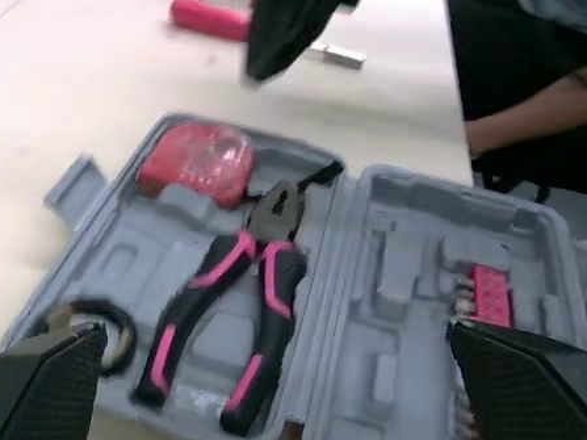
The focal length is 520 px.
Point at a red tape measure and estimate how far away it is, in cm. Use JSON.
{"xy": [200, 163], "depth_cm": 29.3}
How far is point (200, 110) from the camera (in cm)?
36.3
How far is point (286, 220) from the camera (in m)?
0.274
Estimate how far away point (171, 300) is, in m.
0.238
